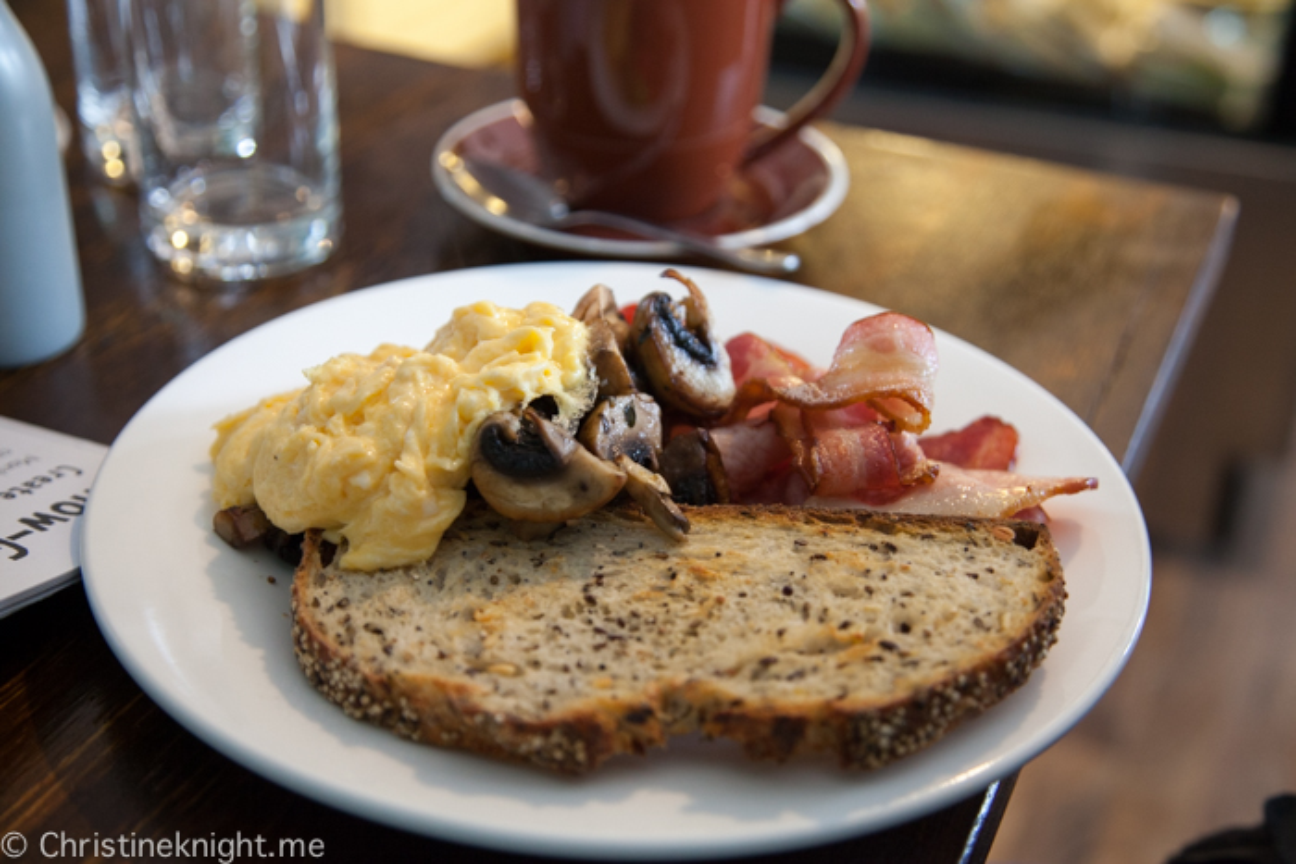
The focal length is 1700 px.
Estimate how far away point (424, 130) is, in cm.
69.5
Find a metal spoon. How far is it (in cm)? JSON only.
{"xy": [560, 213], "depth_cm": 60.0}
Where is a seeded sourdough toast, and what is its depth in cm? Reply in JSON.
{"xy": [687, 635], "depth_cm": 39.1}
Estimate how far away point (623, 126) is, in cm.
59.1
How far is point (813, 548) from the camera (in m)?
0.416
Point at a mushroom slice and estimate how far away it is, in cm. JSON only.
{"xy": [539, 470], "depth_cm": 40.1}
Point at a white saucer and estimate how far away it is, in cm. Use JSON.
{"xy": [732, 222], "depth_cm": 62.0}
